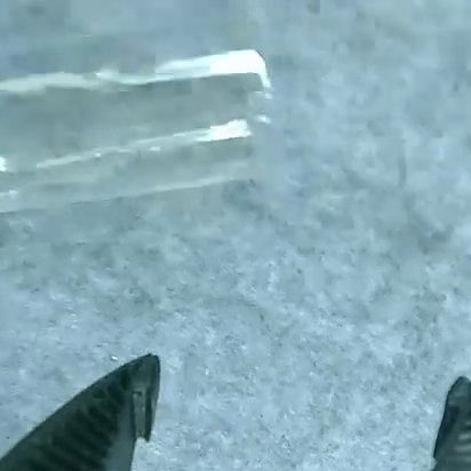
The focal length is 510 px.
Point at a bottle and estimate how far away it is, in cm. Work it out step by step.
Location: (33, 125)
Edge pixels: (49, 39), (70, 201)
Size in the image = √((70 − 49)² + (201 − 39)²) = 163 px
Real size ≈ 4.8 cm
Depth = focal length × real size / size in the image = 510 × 4.8 / 163 = 15.0 cm
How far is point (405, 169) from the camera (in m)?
0.169
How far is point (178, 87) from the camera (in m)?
0.158
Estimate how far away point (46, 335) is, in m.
0.175
